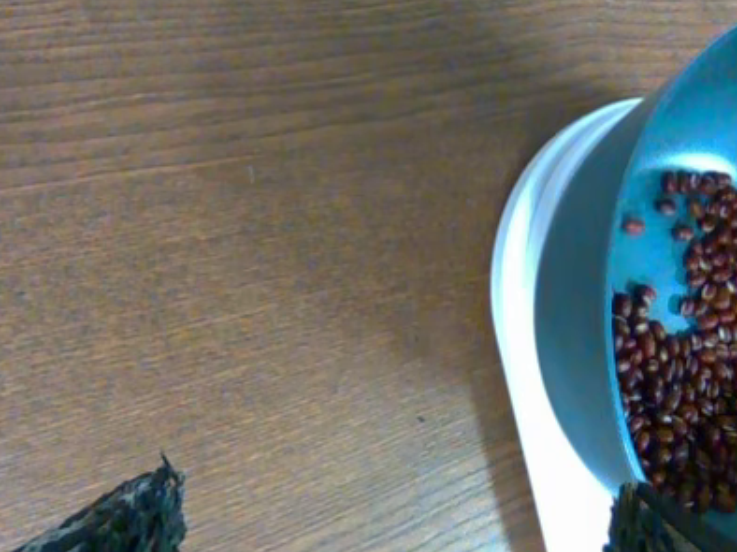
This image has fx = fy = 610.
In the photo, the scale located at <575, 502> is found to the right of the gripper.
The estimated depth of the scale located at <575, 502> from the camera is 22.7 cm.
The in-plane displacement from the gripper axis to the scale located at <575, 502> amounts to 6.3 cm right and 9.6 cm down.
